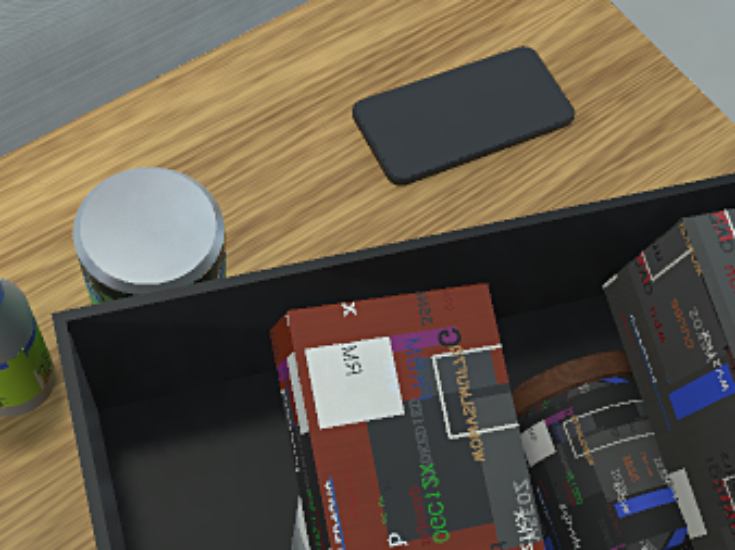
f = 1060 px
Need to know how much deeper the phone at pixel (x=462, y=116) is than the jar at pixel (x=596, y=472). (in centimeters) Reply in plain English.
Depth difference is 19.1 centimeters.
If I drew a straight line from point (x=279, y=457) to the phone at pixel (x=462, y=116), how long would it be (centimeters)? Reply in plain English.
Estimated: 26.5 centimeters.
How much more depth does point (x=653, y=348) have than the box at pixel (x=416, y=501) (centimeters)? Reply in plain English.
Around 7.0 centimeters deeper.
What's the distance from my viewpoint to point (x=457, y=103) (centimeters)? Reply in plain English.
71.8 centimeters.
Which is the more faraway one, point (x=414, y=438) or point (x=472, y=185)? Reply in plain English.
Point (x=472, y=185) is deeper.
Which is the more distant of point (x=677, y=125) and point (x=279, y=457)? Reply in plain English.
Point (x=677, y=125) is more distant.
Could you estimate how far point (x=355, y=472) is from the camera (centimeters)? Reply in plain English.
43.9 centimeters, roughly.
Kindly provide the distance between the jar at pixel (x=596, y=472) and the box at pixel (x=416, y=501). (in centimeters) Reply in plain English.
About 12.3 centimeters apart.
